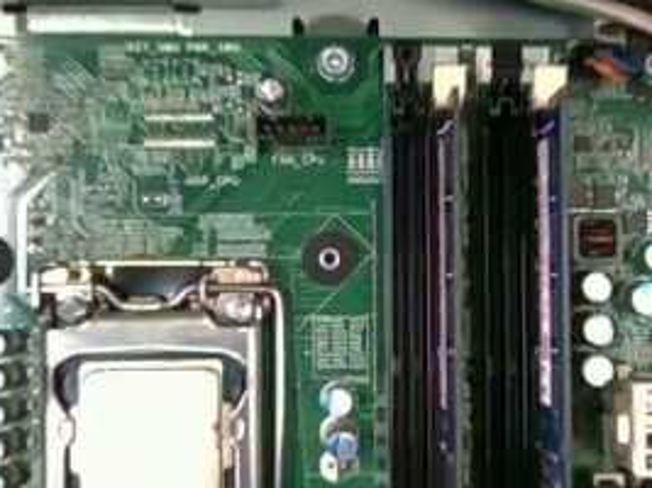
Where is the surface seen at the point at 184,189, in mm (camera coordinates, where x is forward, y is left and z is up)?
(217, 31, 12)

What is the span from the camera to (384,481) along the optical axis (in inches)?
8.35

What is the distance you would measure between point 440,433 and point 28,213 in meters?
0.102

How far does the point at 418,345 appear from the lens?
0.210 metres

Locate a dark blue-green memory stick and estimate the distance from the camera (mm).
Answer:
[545, 374], 194 mm

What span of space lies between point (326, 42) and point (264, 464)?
0.309ft

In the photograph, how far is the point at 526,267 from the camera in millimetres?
201

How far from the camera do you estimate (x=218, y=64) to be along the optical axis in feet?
0.716

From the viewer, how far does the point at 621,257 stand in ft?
0.680

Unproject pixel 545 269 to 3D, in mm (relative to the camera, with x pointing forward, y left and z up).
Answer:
(196, -45, -5)

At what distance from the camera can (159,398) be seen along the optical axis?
20.9 cm

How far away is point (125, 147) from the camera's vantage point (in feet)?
0.716

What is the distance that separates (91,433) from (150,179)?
5.6 centimetres

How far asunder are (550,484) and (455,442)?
0.080ft

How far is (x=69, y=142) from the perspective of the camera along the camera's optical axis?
0.718 feet

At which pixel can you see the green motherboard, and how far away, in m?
[177,132], 0.218 m
